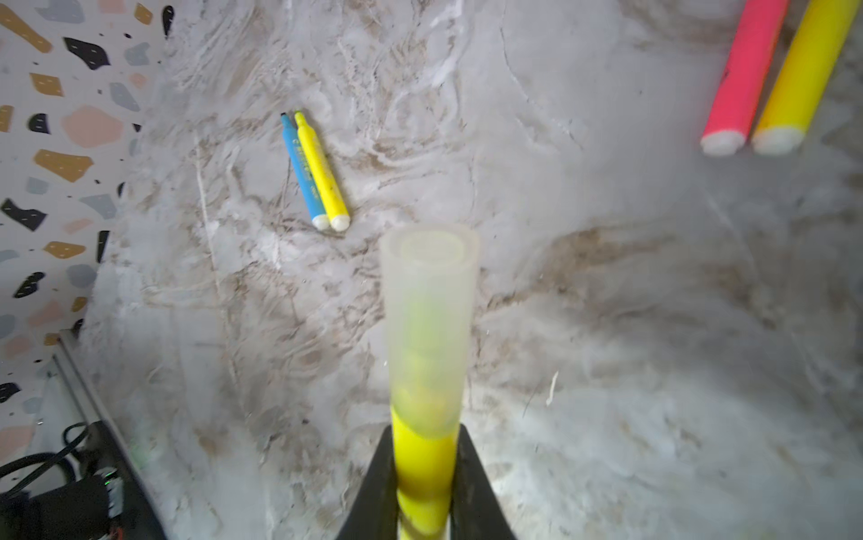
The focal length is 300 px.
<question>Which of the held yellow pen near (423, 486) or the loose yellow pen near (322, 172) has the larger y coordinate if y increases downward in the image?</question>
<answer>the held yellow pen</answer>
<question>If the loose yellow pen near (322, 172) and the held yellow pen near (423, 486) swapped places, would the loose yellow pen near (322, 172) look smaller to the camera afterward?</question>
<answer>no</answer>
